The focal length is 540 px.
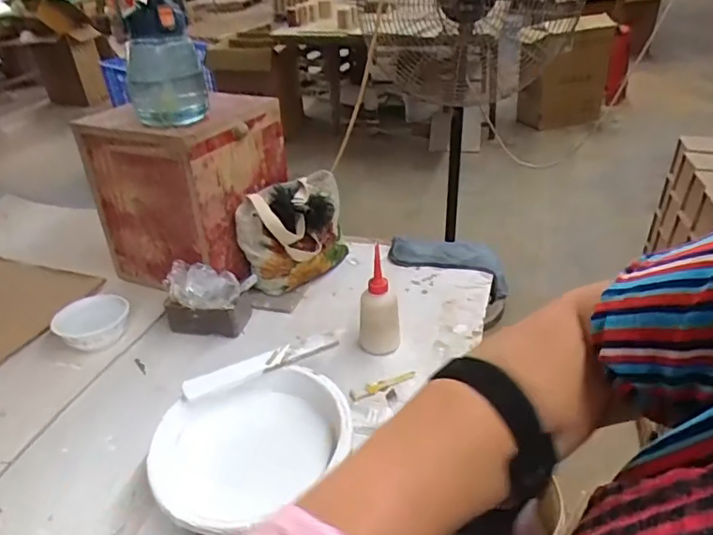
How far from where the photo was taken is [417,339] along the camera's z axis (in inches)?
33.57

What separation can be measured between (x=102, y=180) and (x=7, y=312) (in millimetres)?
286

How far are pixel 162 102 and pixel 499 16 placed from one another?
105.8cm

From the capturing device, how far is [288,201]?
3.125ft

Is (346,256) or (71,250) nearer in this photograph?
(346,256)

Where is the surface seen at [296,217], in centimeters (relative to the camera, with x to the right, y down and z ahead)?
(-10.5, -8.6, 94.0)

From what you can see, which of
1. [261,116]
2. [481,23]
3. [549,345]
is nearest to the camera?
[549,345]

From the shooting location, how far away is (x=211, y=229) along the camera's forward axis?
876 millimetres

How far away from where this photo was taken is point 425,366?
0.800 metres

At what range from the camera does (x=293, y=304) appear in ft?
3.189

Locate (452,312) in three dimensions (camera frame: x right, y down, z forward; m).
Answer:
(0.160, 0.076, 0.907)

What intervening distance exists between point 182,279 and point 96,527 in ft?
1.189

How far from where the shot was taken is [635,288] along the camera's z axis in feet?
0.906

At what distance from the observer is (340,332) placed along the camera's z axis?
90.5 cm

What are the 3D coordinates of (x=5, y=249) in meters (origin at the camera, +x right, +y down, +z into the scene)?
(-0.810, -0.041, 1.238)

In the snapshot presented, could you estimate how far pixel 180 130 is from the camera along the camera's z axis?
797 mm

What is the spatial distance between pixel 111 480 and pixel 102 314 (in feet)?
0.986

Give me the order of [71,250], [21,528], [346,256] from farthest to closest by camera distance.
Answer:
[71,250], [346,256], [21,528]

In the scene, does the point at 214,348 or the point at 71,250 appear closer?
the point at 214,348

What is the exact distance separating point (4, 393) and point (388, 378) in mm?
556

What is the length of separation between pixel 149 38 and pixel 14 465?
61.2cm

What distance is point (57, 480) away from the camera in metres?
0.662

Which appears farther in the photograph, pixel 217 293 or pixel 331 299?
pixel 331 299
